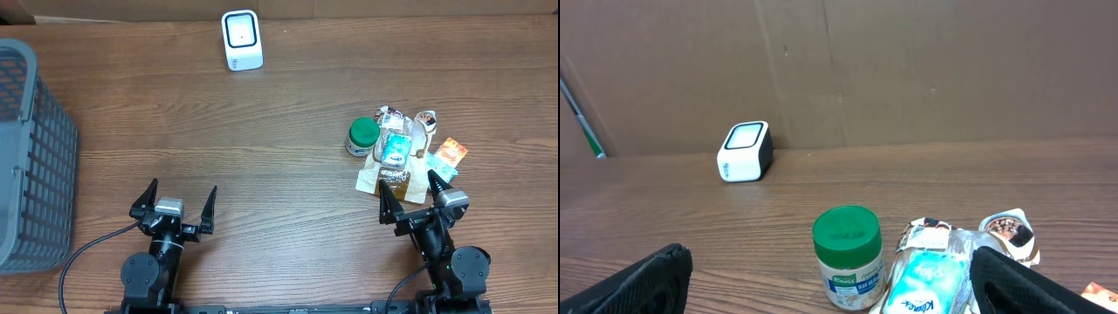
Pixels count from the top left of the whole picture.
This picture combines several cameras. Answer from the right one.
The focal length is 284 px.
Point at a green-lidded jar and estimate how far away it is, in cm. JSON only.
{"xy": [848, 255], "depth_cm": 24.3}
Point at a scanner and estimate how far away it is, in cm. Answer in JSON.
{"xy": [745, 151], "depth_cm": 55.8}
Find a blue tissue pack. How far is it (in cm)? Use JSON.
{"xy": [926, 284], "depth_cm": 22.0}
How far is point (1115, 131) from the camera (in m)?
0.516
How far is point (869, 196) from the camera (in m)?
0.460
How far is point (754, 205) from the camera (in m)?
0.487
